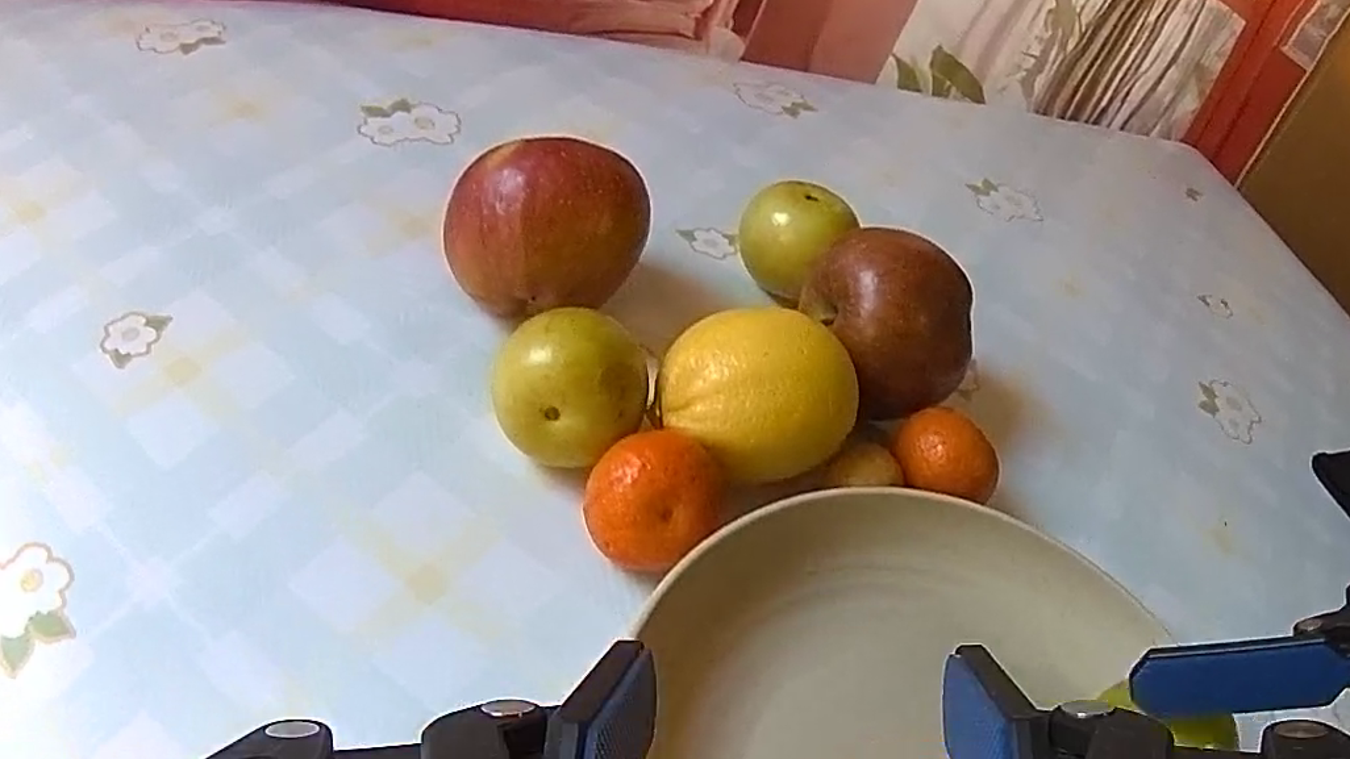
From the image, the width of the yellow citrus near [758, 382] is estimated at 0.058 meters.
The 3D distance between the large red-brown apple near [546, 216] and the yellow citrus near [758, 382] comes to 0.086 meters.
The white plate near [801, 637] is at a depth of 0.276 meters.
The depth of the yellow citrus near [758, 382] is 0.283 meters.
The depth at the large red-brown apple near [546, 216] is 0.296 meters.
